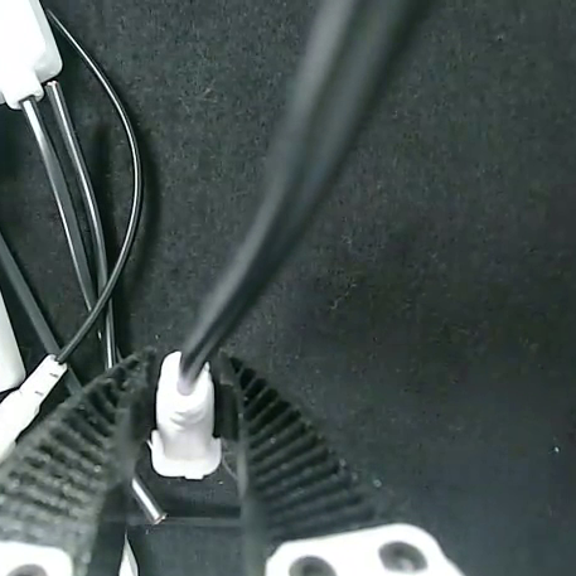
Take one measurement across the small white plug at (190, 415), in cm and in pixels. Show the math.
Actual size ≈ 1.2 cm
Opposite edges: (156, 415), (213, 415)
Apparent size = 213 - 156 = 57 px
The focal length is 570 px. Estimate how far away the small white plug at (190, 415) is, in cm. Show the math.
Depth = focal length × actual size / apparent size = 570 × 1.2 / 57 = 12.0 cm
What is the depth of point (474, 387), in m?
0.174
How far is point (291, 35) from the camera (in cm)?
18.1
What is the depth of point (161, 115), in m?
0.185
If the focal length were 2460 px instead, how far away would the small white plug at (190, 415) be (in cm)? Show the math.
Depth = focal length × actual size / apparent size = 2460 × 1.2 / 57 = 51.8 cm
